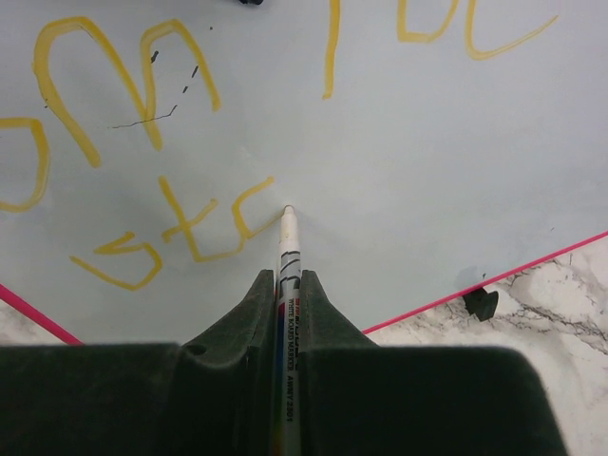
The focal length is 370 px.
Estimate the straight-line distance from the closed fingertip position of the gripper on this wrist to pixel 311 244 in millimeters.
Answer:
61

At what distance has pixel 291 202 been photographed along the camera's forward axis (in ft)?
0.60

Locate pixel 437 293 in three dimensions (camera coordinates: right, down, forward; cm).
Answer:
(10.4, 5.0, 29.6)

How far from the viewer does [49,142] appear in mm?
131

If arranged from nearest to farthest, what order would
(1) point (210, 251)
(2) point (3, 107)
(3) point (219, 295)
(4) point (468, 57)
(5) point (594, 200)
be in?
(2) point (3, 107) < (4) point (468, 57) < (1) point (210, 251) < (3) point (219, 295) < (5) point (594, 200)

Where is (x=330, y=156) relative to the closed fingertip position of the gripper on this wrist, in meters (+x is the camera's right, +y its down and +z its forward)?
(0.017, -0.054, 0.024)

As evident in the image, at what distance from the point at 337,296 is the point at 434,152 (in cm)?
11.5

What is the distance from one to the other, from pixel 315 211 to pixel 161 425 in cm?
16.6

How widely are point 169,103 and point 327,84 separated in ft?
0.20

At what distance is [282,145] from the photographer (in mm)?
161

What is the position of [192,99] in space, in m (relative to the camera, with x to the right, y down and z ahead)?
(-0.042, -0.048, 0.136)

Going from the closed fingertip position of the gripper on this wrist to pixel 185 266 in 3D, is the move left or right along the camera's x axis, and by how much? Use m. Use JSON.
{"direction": "left", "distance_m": 0.056}

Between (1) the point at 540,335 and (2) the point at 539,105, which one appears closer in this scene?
(2) the point at 539,105

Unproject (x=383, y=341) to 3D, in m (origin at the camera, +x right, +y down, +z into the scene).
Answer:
(0.067, 0.098, 0.327)

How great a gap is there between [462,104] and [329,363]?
0.17 m

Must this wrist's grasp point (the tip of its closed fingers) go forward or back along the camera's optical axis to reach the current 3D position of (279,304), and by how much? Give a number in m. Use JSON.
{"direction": "back", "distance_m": 0.043}

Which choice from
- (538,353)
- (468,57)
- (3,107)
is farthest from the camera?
(538,353)

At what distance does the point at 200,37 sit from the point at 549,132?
19.1cm

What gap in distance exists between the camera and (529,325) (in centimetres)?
33.6

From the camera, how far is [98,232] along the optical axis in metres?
0.16

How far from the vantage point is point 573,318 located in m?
0.34

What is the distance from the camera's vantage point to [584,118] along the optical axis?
208mm

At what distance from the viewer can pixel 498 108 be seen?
0.18 metres

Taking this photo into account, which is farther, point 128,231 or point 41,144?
point 128,231

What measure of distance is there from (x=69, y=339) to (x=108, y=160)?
0.384 ft

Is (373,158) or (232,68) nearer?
(232,68)

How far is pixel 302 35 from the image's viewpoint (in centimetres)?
13.3
